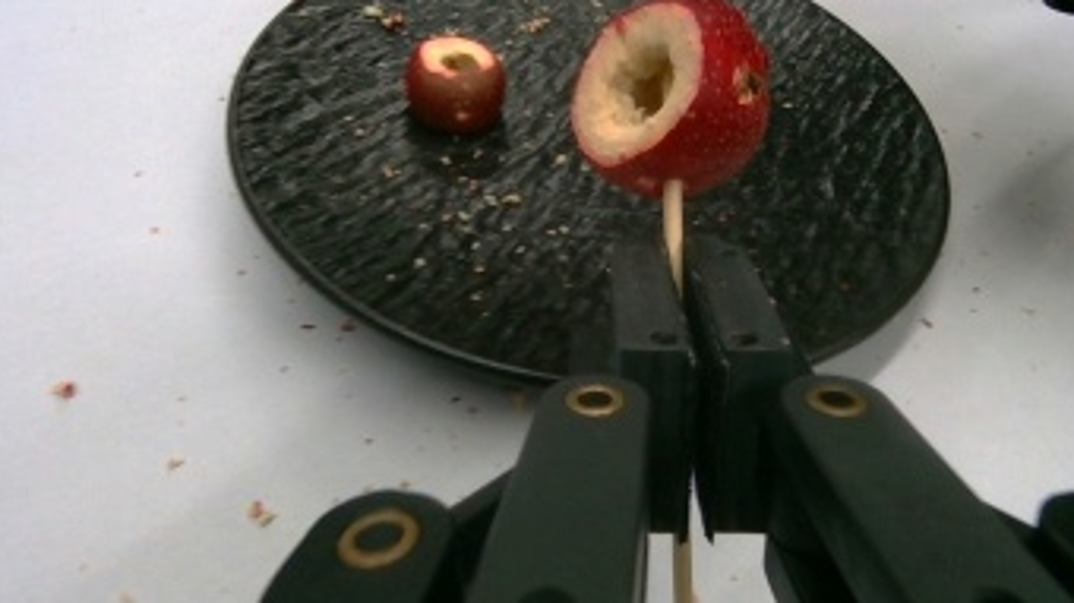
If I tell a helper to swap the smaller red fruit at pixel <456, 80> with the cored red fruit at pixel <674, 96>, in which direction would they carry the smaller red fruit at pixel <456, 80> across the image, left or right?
Right.
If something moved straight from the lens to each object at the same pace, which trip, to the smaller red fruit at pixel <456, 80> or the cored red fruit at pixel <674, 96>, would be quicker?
The cored red fruit.
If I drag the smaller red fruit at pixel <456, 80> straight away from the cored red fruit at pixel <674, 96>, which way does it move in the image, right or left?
Left.
